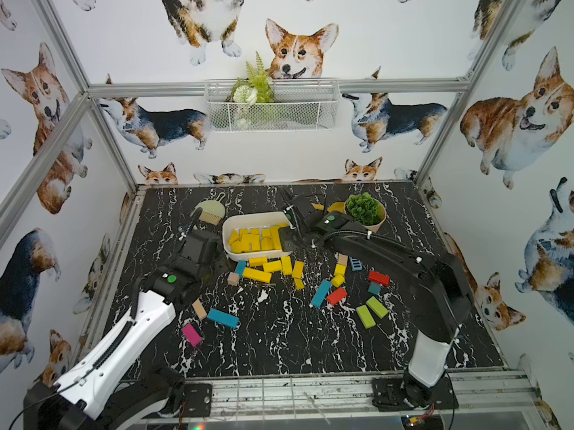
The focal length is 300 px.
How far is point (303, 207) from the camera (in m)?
0.69
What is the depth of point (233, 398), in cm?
76.4
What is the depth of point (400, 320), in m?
0.89
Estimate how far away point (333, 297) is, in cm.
92.6
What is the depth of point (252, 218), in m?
1.06
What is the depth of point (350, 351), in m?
0.83
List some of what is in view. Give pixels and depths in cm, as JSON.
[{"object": "teal long block", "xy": [225, 318], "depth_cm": 88.0}, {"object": "magenta block", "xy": [188, 330], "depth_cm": 86.1}, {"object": "teal slanted block", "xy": [320, 293], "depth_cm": 92.9}, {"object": "red block", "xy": [335, 298], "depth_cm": 92.5}]
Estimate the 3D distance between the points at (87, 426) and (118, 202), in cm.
93.6
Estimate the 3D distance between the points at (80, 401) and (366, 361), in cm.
68.0
